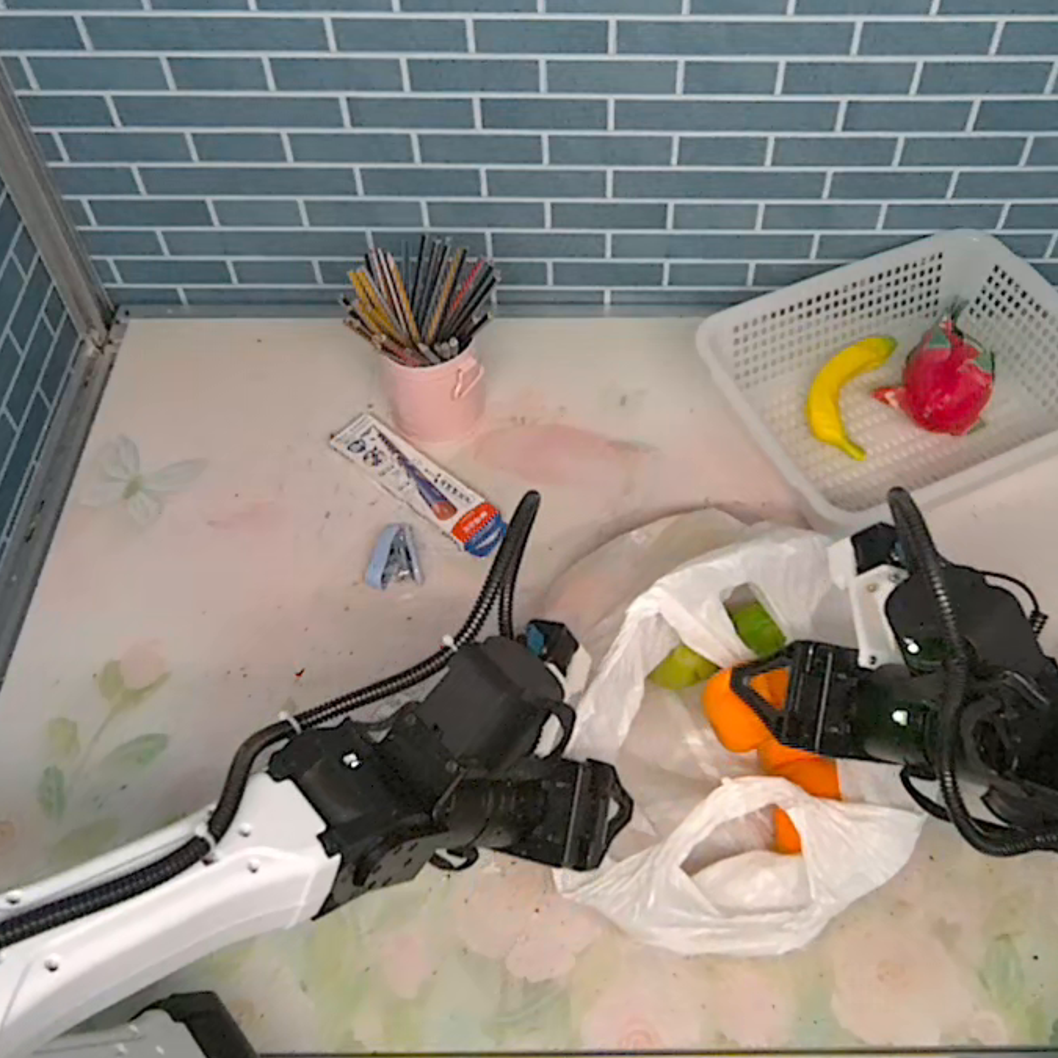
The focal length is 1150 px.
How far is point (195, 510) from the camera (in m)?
1.077
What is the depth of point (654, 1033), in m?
0.796
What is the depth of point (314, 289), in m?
1.249
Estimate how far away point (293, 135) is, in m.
1.100
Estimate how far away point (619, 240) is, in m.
1.198
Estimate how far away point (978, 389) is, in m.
1.075
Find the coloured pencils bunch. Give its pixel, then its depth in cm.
(427, 300), 107.4 cm
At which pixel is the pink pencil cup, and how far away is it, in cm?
(438, 405), 109.1 cm
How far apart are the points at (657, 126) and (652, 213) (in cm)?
11.3
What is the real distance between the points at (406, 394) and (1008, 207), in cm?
63.4
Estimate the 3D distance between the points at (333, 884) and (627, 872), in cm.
27.3
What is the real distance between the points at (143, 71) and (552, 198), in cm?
39.2
